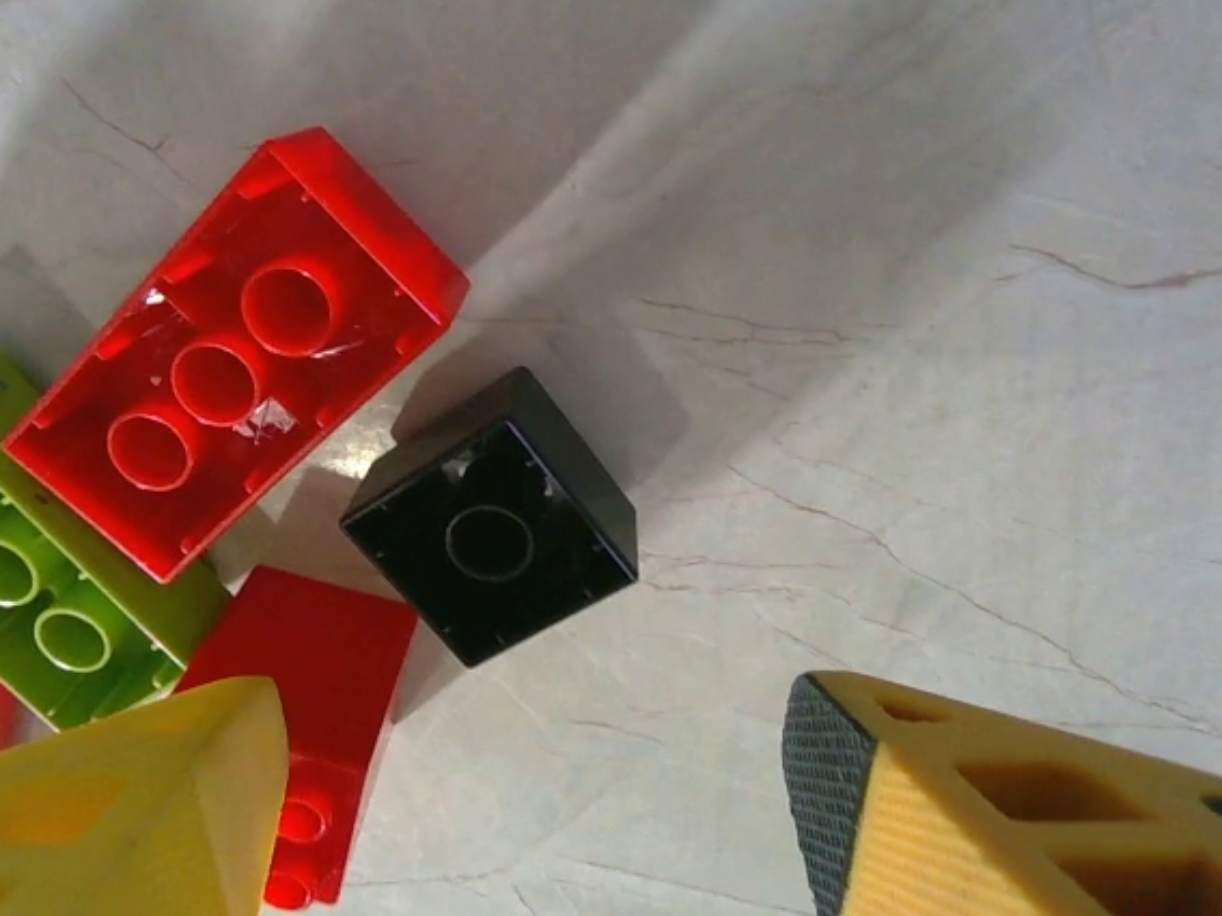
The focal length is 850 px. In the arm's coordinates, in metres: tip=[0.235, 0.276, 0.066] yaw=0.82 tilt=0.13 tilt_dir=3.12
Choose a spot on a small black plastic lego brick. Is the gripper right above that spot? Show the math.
Small black plastic lego brick: at (492, 518)
Going straight down, the gripper lands at: (552, 567)
Offset right in the image ≈ -0.009 m
Offset up in the image ≈ 0.007 m
Image right, in the arm's axes = (cos(yaw), sin(yaw)) = (cos(0.82), sin(0.82)) = (0.682, 0.731)
Image up, in the arm's axes = (-sin(yaw), cos(yaw)) = (-0.731, 0.682)
Move = offset right × image right + offset up × image up = -0.009 × (0.682, 0.731) + 0.007 × (-0.731, 0.682) = (-0.011, -0.002) m
New position = tip + move = (0.235, 0.276) + (-0.011, -0.002) = (0.224, 0.274) m
Length of the move = √((-0.011)² + (-0.002)²) = 0.011 m
Lined up (within 0.02 m)? 0.011 < 0.02, so yes
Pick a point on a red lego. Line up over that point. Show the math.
Red lego: at (304, 289)
Going straight down, the gripper lands at: (552, 567)
Offset right in the image ≈ -0.033 m
Offset up in the image ≈ 0.040 m
Image right, in the arm's axes = (cos(yaw), sin(yaw)) = (cos(0.82), sin(0.82)) = (0.682, 0.731)
Image up, in the arm's axes = (-sin(yaw), cos(yaw)) = (-0.731, 0.682)
Move = offset right × image right + offset up × image up = -0.033 × (0.682, 0.731) + 0.040 × (-0.731, 0.682) = (-0.052, 0.003) m
New position = tip + move = (0.235, 0.276) + (-0.052, 0.003) = (0.183, 0.279) m
Length of the move = √((-0.052)² + 0.003²) = 0.052 m
Lined up already (within 0.02 m)? 0.052 ≥ 0.02, so no
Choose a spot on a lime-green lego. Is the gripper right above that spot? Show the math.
Lime-green lego: at (85, 636)
Going straight down, the gripper lands at: (552, 567)
Offset right in the image ≈ -0.079 m
Offset up in the image ≈ -0.020 m
Image right, in the arm's axes = (cos(yaw), sin(yaw)) = (cos(0.82), sin(0.82)) = (0.682, 0.731)
Image up, in the arm's axes = (-sin(yaw), cos(yaw)) = (-0.731, 0.682)
Move = offset right × image right + offset up × image up = -0.079 × (0.682, 0.731) + (-0.020) × (-0.731, 0.682) = (-0.039, -0.071) m
New position = tip + move = (0.235, 0.276) + (-0.039, -0.071) = (0.196, 0.205) m
Length of the move = √((-0.039)² + (-0.071)²) = 0.081 m
Lined up (within 0.02 m)? 0.081 ≥ 0.02, so no
